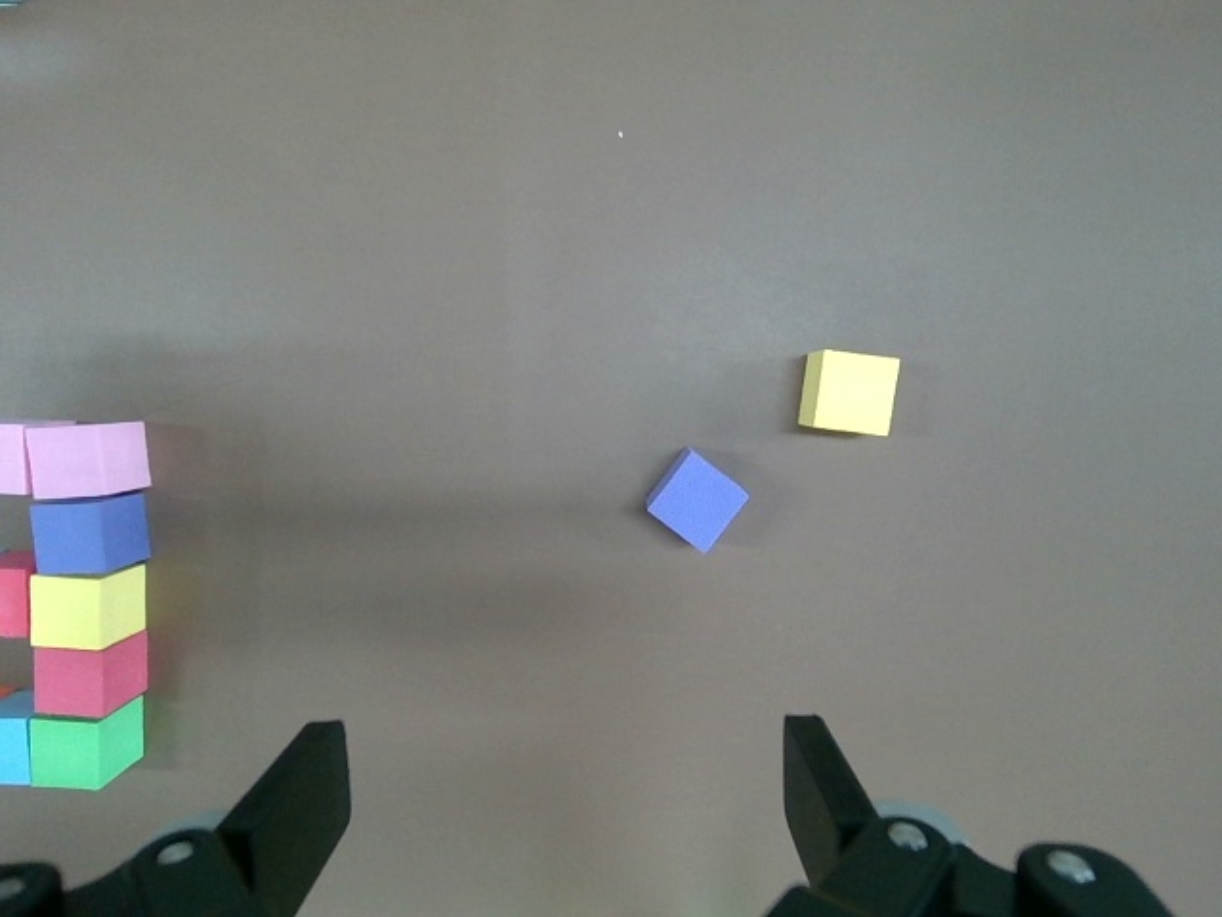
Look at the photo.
1. Pushing the yellow block at pixel (846,386) from its left side in the image, would it travel toward the middle or the edge of the photo?
the edge
2. Of two statements, 'the yellow block at pixel (846,386) is left of the centre' and 'the yellow block at pixel (846,386) is right of the centre', which is false, the first or the second?
the first
3. Using top-left origin pixel coordinates, which of the pink block at pixel (79,682) or the yellow block at pixel (846,386) has the maximum vertical coordinate?
the pink block
4. Which side of the pink block at pixel (79,682) is the inner side, facing the purple block at pixel (697,497), in the image, right or left?
right
5. If the purple block at pixel (697,497) were turned to face toward the pink foam cube at pixel (14,562), which way would it face in the image, right or left?
left
